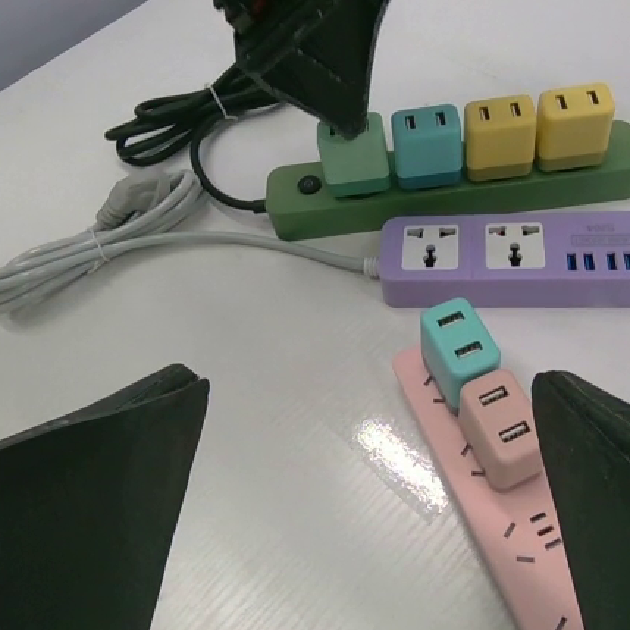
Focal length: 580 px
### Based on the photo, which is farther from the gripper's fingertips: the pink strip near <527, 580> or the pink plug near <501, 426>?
the pink strip

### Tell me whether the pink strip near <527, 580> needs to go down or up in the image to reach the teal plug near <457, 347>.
up

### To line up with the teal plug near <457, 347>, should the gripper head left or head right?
right

